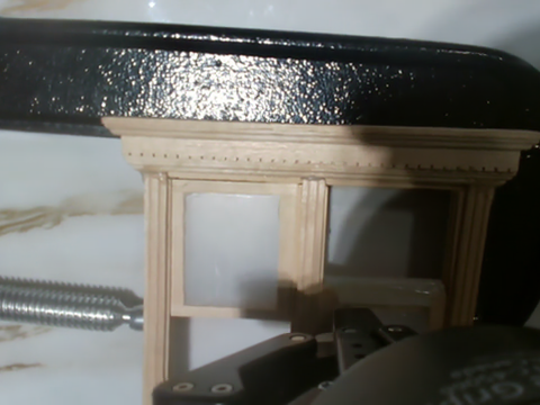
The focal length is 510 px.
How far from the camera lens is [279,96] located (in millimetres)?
205

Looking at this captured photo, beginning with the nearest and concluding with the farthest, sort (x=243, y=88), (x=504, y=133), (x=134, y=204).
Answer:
(x=504, y=133) → (x=243, y=88) → (x=134, y=204)

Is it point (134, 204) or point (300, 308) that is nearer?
point (300, 308)

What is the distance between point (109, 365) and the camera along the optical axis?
252 mm

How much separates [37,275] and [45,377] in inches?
2.13

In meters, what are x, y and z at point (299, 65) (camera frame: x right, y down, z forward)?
(0.012, -0.054, 0.201)

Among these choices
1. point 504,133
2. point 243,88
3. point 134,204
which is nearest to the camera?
point 504,133

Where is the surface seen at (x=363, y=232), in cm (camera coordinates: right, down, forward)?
(4.2, 1.3, 22.7)

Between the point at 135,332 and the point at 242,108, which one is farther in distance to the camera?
the point at 135,332

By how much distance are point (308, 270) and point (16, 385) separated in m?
0.164

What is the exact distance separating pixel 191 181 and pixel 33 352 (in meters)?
0.128

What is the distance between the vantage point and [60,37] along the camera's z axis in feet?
0.678

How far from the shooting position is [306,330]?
0.215 metres

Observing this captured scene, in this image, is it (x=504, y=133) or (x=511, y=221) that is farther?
(x=511, y=221)

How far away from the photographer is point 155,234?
20.8 cm

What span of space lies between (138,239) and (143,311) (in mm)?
33

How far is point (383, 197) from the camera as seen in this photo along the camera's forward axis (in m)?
0.222

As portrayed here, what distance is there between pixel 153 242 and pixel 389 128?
4.08 inches

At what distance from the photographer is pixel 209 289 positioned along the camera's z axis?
0.708 ft

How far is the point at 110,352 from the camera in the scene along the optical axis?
0.251 m

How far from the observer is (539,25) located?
20.5 centimetres

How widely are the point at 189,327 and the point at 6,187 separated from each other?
0.349 ft

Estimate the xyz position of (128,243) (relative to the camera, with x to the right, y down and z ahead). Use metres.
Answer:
(-0.066, 0.019, 0.239)
